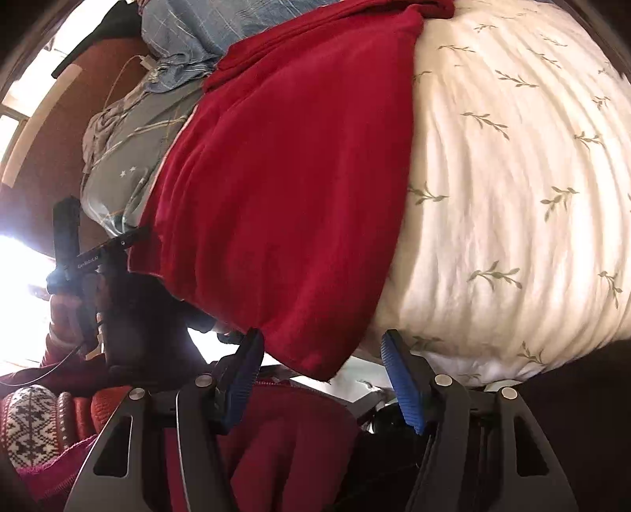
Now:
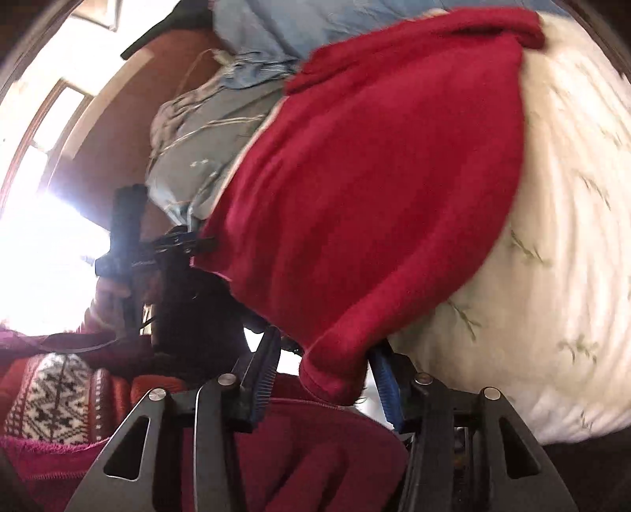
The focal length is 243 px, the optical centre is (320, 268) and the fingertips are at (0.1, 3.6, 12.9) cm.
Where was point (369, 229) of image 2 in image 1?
[280, 209]
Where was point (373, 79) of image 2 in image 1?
[280, 66]
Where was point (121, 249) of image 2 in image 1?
[66, 260]
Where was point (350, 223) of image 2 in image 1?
[262, 205]
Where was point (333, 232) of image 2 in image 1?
[248, 216]
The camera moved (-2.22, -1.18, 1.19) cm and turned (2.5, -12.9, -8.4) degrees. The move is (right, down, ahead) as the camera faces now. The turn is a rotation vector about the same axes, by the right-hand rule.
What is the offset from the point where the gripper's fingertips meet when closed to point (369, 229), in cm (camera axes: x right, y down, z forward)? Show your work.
Match in image 1: (280, 209)
Lens distortion: too large to triangulate
Depth by eye ≈ 12.5 cm
Right of the camera = (x - centre x) · depth / focal length = (369 - 320) · 12.5 / 243 = 2.5 cm
Down from the camera = (y - centre y) · depth / focal length = (229 - 268) · 12.5 / 243 = -2.0 cm
From the fingertips = (right, down, depth) - fingertips = (2.5, -2.0, 12.5) - (0.1, 3.6, 12.9) = (2.4, -5.6, -0.4) cm
Would closing now pinch that exact spot? no
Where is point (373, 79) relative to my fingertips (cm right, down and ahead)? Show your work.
Match in image 1: (280, 66)
Lens distortion: too large to triangulate
Depth by eye ≈ 16.7 cm
Right of the camera ≈ 4.8 cm
Down from the camera ≈ -17.3 cm
From the fingertips = (right, down, depth) - fingertips = (4.8, -17.3, 16.7) - (0.1, 3.6, 12.9) = (4.7, -20.9, 3.8) cm
Would closing now pinch that exact spot? no
